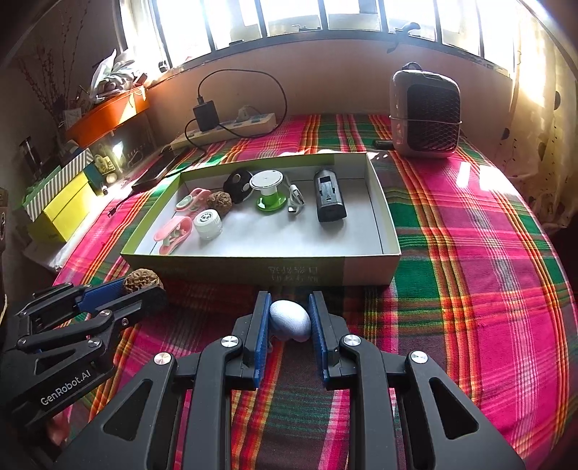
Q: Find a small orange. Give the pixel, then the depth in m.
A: not in frame
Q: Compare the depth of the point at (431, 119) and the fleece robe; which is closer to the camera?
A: can't see any fleece robe
